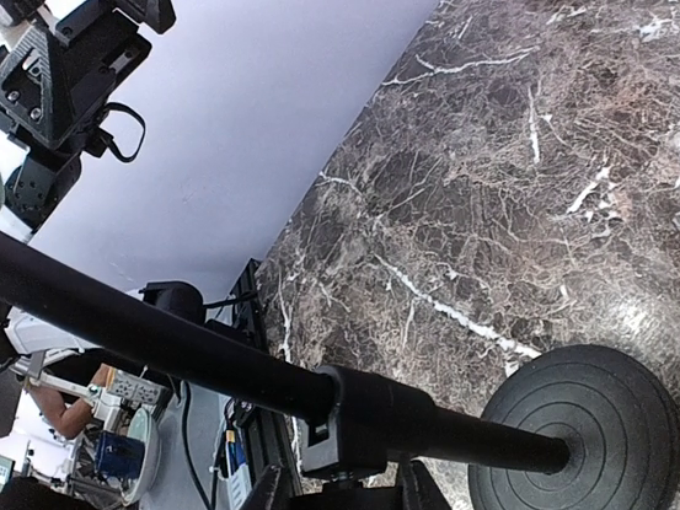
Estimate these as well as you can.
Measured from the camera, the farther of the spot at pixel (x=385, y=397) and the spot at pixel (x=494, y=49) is the spot at pixel (x=494, y=49).
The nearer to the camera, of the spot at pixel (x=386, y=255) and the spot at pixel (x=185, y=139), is the spot at pixel (x=386, y=255).
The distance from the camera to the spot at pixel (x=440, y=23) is 50.3 cm.
